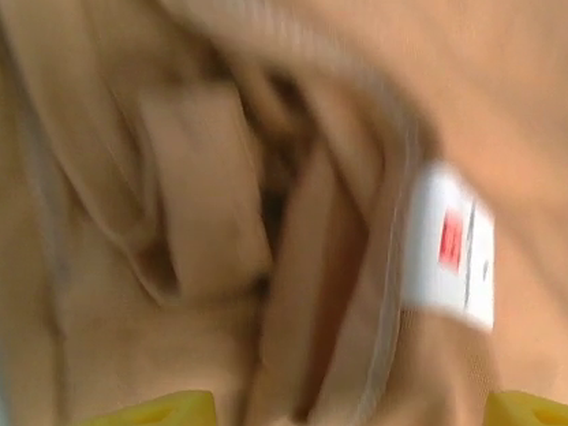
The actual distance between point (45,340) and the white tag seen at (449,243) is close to 8.6 cm.
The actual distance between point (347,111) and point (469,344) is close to 5.5 cm.
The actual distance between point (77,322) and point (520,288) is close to 11.6 cm.
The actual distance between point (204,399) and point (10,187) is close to 6.3 cm.
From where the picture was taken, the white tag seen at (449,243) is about 10.2 cm away.
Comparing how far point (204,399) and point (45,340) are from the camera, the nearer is point (204,399).
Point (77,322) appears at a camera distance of 12.0 cm.
